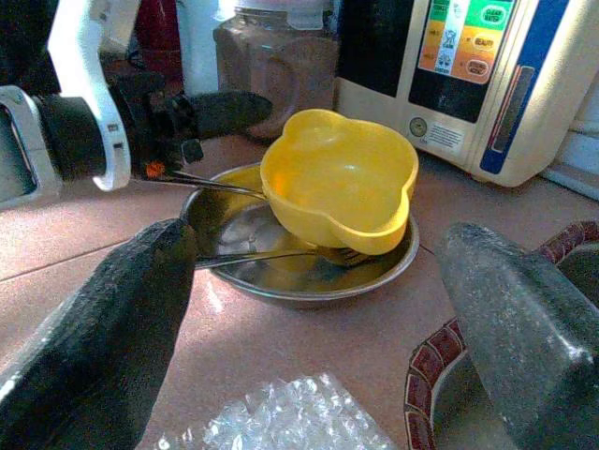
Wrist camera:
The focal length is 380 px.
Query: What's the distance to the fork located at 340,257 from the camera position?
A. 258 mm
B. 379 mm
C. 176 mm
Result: A
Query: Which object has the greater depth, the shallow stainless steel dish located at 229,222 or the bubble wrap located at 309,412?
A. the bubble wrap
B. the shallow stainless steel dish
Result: B
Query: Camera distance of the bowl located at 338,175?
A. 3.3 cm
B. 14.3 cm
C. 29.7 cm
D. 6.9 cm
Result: C
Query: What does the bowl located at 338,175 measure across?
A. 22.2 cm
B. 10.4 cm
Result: B
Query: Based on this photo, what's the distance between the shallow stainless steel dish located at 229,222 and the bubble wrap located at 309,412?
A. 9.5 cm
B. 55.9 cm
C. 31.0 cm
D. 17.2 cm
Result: D
